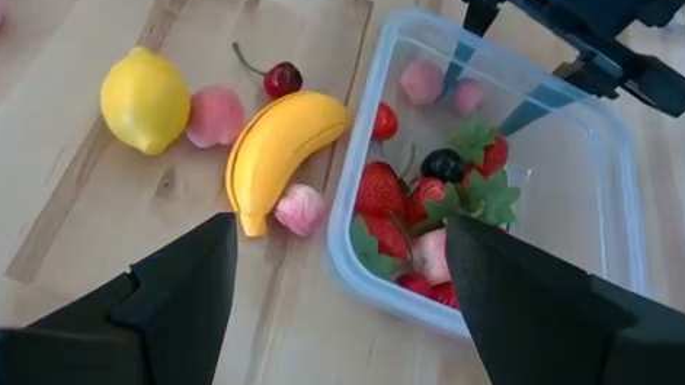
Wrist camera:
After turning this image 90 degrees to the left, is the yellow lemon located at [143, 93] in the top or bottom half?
bottom

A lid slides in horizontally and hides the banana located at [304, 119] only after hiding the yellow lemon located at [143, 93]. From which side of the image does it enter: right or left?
left

